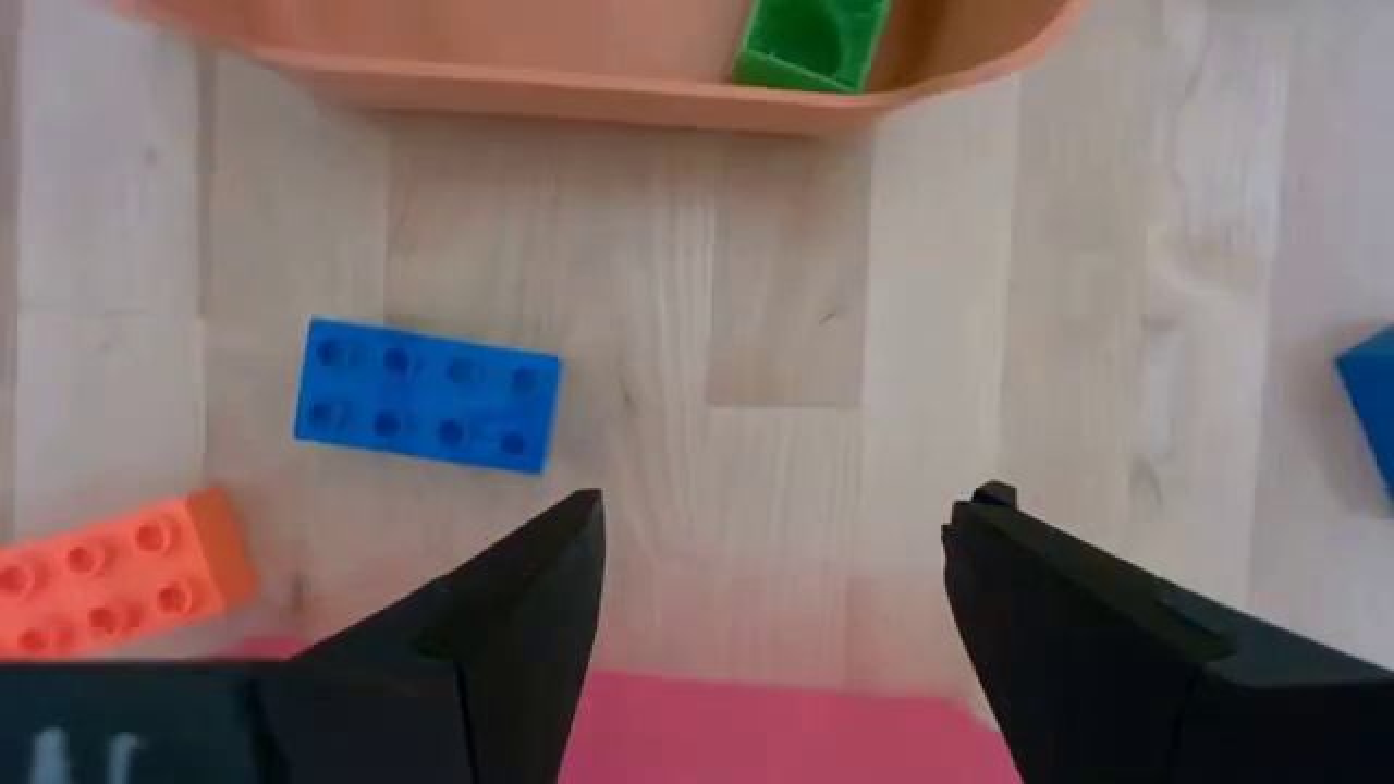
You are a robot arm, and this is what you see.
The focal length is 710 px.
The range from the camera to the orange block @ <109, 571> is 17.2 centimeters.
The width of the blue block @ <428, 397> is 3.1 centimeters.
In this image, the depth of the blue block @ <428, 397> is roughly 17.9 centimeters.
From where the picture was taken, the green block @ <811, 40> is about 18.2 centimeters away.
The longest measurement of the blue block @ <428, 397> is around 6.4 centimeters.
